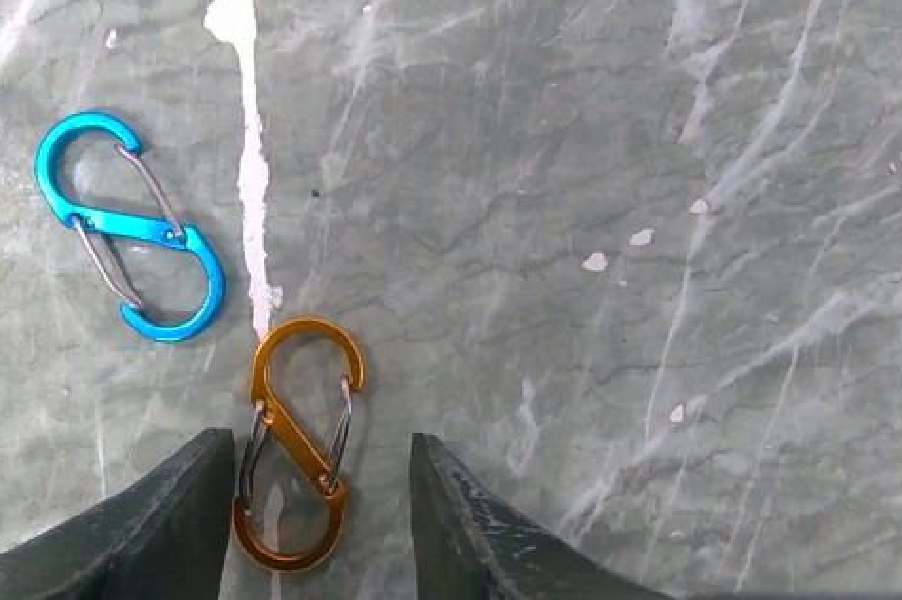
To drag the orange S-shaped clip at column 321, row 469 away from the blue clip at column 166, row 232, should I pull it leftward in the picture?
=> No.
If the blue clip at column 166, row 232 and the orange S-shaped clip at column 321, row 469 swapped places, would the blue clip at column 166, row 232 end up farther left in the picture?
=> No.
